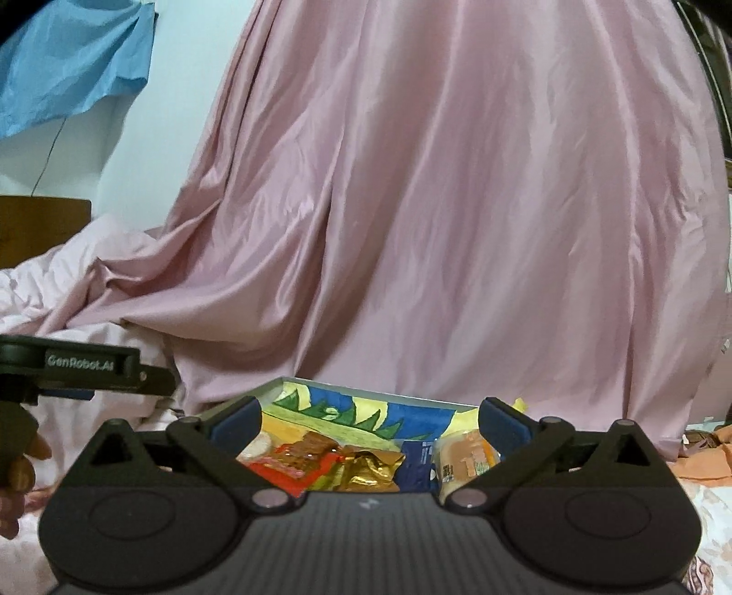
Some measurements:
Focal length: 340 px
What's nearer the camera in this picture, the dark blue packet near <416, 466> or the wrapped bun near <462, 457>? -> wrapped bun
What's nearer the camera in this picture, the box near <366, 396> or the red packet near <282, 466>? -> red packet
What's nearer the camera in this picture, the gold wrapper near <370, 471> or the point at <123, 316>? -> gold wrapper near <370, 471>
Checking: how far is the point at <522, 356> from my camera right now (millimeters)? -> 510
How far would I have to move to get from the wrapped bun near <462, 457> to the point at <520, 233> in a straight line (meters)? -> 0.344
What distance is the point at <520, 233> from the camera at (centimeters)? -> 46.1
